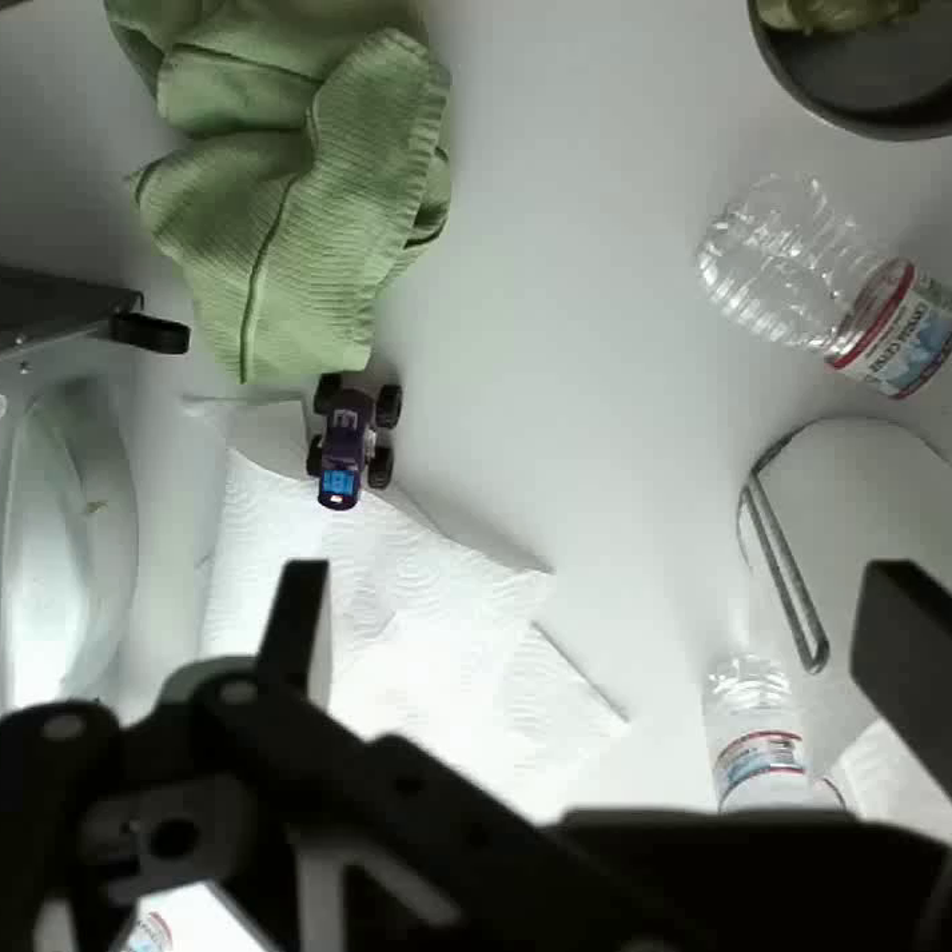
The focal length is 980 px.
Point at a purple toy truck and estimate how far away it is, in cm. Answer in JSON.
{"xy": [345, 451], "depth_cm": 59.1}
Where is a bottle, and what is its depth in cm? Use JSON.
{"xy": [831, 298], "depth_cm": 55.1}
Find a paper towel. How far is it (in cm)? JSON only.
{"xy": [457, 678], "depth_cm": 66.9}
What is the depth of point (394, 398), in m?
0.604
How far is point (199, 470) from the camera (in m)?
0.660
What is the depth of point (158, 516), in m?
0.677
